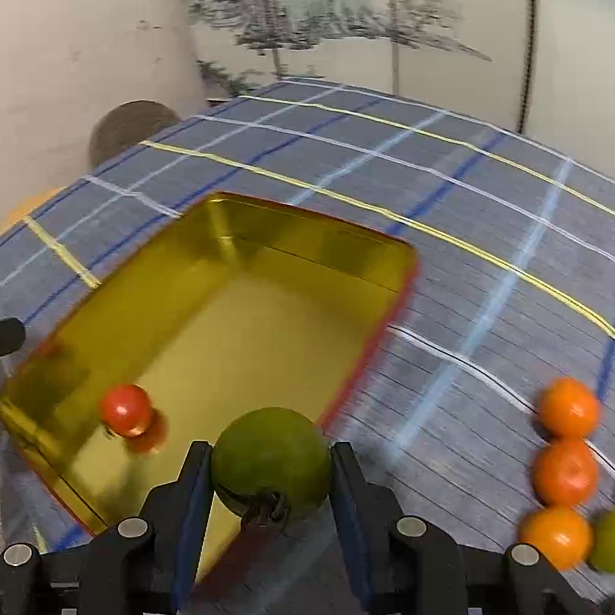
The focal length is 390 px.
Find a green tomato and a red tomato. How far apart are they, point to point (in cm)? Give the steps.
Green tomato: at (270, 459), depth ≈ 10.0 cm
Red tomato: at (125, 407), depth ≈ 21.3 cm
Gap in the image plane ≈ 8.2 cm
Depth gap = 21.3 − 10.0 = 11.3 cm
Straight-line distance = √(gap in the image plane² + depth gap²) = √(8.2² + 11.3²) = 14.0 cm
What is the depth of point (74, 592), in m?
0.061
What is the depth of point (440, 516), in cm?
17.0
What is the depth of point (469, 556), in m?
0.066
